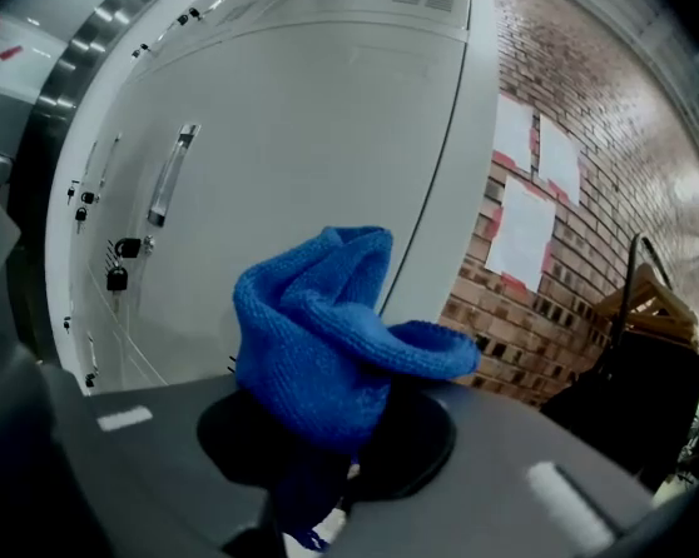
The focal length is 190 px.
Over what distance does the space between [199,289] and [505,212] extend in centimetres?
69.5

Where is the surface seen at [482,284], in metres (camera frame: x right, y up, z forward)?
(0.379, -0.021, 0.486)

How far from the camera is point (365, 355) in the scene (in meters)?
0.064

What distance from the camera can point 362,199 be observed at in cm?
9.9

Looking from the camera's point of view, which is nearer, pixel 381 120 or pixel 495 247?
pixel 381 120

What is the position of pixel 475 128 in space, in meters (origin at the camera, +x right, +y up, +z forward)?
(0.080, 0.090, 0.085)

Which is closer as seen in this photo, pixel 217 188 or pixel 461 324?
pixel 217 188

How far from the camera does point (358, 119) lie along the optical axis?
95 mm

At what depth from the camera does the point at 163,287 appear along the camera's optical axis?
0.131 m

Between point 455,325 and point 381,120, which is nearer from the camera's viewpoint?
point 381,120

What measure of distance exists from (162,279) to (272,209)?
0.454 ft

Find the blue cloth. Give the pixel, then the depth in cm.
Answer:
[332, 332], 6.2 cm

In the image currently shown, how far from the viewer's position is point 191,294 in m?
0.125

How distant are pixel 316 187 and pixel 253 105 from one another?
0.099 meters

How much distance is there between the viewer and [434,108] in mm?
88

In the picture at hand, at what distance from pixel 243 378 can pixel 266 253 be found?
0.244ft

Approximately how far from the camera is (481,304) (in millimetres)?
491

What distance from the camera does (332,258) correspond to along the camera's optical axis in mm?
72
